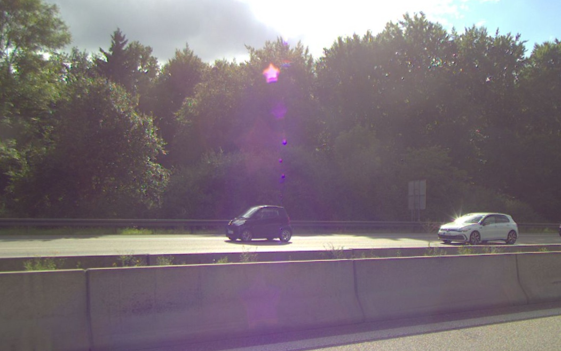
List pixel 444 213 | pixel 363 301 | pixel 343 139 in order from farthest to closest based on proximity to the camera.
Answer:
pixel 444 213 → pixel 343 139 → pixel 363 301

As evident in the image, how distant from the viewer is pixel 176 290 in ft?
19.3

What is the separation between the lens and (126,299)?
5.57 meters

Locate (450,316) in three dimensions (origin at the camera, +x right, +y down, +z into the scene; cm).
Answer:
(235, 188, 718)

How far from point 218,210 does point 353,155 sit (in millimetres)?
11768

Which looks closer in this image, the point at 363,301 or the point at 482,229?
the point at 363,301

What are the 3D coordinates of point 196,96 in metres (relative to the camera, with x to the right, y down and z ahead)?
(-7.35, -6.52, 46.36)

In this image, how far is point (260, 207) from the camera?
3793cm

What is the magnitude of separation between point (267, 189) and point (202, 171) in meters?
5.16

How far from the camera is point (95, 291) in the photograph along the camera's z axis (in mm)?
5434

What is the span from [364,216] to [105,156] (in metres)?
19.0

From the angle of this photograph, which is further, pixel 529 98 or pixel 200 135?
pixel 529 98

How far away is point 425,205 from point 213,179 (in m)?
18.2

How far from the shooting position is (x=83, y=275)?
5395mm

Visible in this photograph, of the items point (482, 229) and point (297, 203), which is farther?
point (297, 203)

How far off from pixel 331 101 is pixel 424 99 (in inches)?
501

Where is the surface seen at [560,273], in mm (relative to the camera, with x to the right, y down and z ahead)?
(5148, 1726, 9565)

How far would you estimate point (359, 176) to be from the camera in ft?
131

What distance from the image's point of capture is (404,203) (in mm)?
41844

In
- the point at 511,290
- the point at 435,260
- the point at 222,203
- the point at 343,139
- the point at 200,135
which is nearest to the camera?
the point at 435,260

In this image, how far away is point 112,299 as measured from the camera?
5.50m

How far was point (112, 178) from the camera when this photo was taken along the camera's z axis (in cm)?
3031

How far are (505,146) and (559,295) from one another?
53.2m
